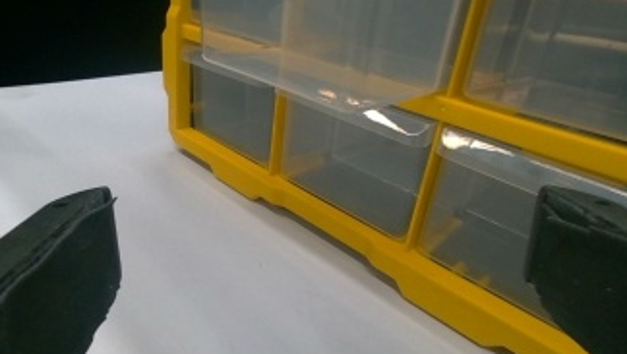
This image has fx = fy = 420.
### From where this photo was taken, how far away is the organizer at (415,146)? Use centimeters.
23.3 centimeters

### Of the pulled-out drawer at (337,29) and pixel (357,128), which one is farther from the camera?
pixel (357,128)

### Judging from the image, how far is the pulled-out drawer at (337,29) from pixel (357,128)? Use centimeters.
6.5 centimeters

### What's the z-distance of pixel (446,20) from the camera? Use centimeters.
20.4 centimeters

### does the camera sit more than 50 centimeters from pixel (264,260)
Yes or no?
no

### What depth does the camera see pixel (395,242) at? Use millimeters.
263 millimeters

